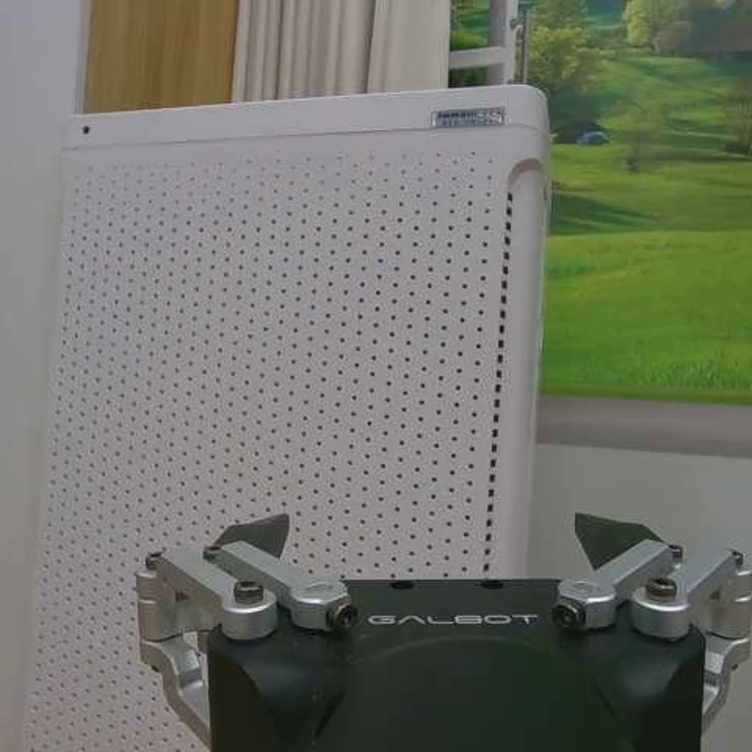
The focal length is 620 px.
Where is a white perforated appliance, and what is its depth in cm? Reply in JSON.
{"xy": [300, 296], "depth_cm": 62.8}
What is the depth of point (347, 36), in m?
1.030
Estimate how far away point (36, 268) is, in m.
0.766
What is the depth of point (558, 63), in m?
1.091
